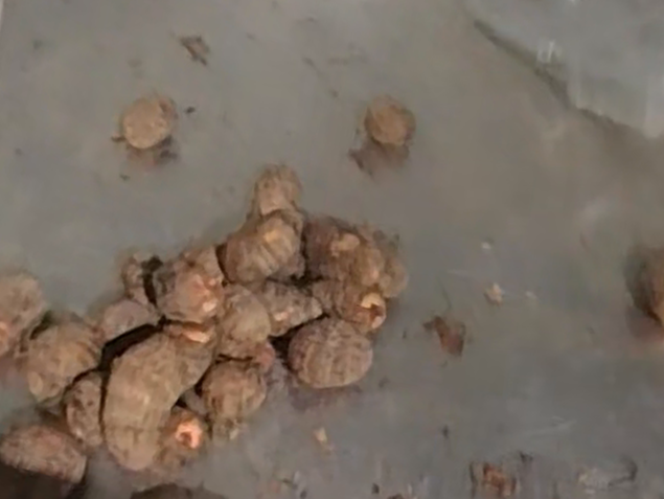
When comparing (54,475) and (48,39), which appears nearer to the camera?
(54,475)

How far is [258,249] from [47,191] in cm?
21.5

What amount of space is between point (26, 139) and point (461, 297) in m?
0.403

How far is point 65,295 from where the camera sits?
2.059 feet

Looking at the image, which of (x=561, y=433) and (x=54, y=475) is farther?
(x=561, y=433)

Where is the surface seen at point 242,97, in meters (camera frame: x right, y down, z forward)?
(-0.086, -0.145, 0.793)

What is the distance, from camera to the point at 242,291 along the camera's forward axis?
0.585 metres

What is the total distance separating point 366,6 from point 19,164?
1.347ft

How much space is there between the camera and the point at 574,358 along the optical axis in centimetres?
66.0

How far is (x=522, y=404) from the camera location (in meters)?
0.623

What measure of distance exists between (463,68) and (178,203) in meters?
0.337

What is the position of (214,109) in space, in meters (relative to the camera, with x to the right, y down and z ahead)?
(-0.111, -0.133, 0.781)

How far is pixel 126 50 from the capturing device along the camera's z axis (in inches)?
31.94

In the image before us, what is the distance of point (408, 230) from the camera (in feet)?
2.346

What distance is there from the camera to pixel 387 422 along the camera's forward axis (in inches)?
23.62

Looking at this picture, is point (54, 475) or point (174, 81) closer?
point (54, 475)

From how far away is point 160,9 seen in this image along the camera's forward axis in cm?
85.7

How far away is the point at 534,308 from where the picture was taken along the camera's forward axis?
682 mm

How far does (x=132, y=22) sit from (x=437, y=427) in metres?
0.512

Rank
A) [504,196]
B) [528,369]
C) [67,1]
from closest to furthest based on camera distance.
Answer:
[528,369] < [504,196] < [67,1]

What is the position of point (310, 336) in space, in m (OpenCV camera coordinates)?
(-0.016, 0.061, 0.586)

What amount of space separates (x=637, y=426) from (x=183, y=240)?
14.49 inches

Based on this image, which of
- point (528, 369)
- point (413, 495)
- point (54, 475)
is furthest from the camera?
point (528, 369)
